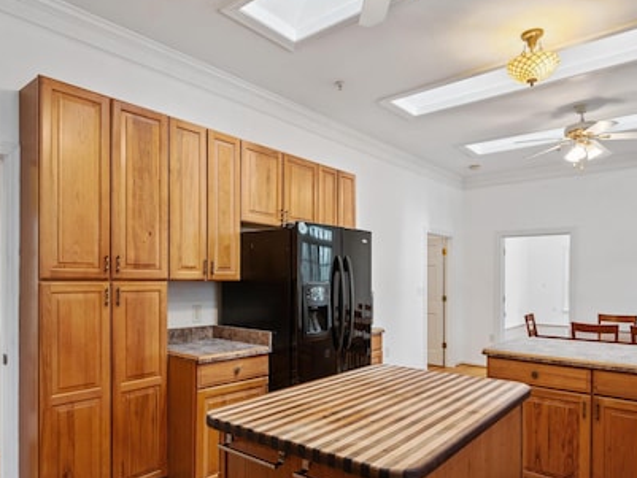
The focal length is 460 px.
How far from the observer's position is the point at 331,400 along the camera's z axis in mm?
1492

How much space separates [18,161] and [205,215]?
1102 mm

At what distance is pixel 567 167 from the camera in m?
6.27

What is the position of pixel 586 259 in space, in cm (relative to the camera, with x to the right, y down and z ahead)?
(344, 29, 612)

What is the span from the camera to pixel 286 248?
308cm

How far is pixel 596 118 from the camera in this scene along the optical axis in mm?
4673

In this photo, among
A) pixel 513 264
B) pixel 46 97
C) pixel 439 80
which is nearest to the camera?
pixel 46 97

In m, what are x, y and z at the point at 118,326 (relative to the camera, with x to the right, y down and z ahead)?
(-1.15, 0.50, 2.52)

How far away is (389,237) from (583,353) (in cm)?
286

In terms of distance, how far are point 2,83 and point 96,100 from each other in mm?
488

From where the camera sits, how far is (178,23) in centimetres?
291

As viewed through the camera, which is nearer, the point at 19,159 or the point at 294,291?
the point at 19,159

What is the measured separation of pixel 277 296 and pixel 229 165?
0.98 meters

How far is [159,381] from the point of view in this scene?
2.70 meters

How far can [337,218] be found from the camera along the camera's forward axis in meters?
4.29

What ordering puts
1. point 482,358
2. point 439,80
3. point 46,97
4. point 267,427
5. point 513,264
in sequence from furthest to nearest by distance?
point 513,264 → point 482,358 → point 439,80 → point 46,97 → point 267,427

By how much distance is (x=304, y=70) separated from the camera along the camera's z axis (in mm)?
3568

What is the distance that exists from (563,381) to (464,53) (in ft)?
7.34

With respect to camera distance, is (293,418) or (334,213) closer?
(293,418)

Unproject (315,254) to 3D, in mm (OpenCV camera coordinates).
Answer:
(-30, 120, 3221)

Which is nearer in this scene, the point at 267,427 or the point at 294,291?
the point at 267,427

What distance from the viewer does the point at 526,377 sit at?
9.21ft

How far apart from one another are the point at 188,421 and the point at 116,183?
4.75 feet
